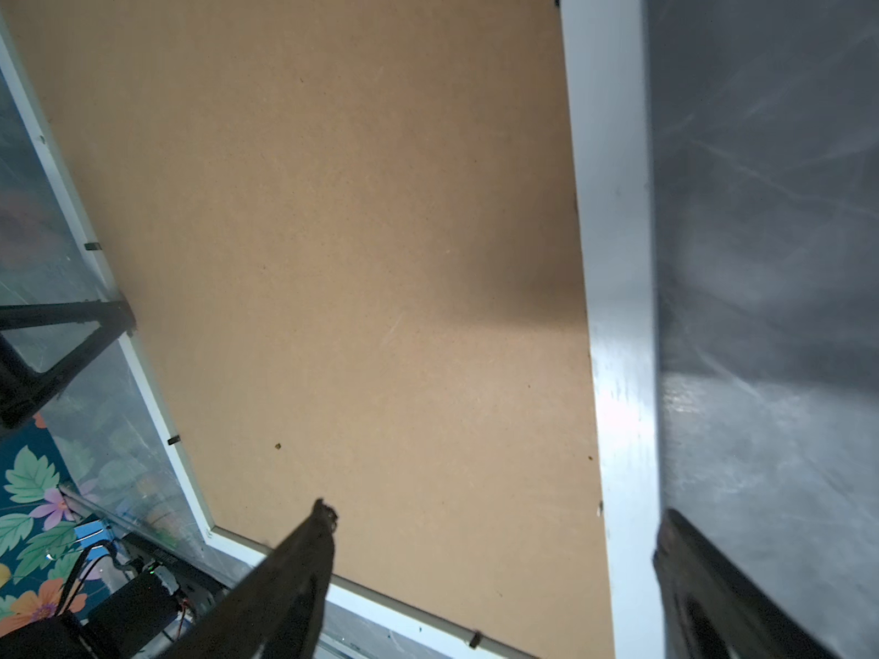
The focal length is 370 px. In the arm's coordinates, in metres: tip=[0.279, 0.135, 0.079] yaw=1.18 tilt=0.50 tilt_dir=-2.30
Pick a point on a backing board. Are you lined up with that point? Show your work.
Backing board: pixel (340, 228)
Where the gripper would land: (551, 419)
Gap right in the image ≈ -0.090 m
Gap up in the image ≈ 0.064 m
Image right, in the arm's axes = (cos(yaw), sin(yaw)) = (cos(1.18), sin(1.18)) = (0.381, 0.925)
Image up, in the arm's axes = (-sin(yaw), cos(yaw)) = (-0.925, 0.381)
Move = gap right × image right + gap up × image up = -0.090 × (0.381, 0.925) + 0.064 × (-0.925, 0.381) = (-0.093, -0.059) m
New position = tip + move = (0.279, 0.135) + (-0.093, -0.059) = (0.186, 0.076) m
Distance to move = √((-0.093)² + (-0.059)²) = 0.110 m
Lined up (within 0.02 m)? 0.110 ≥ 0.02, so no
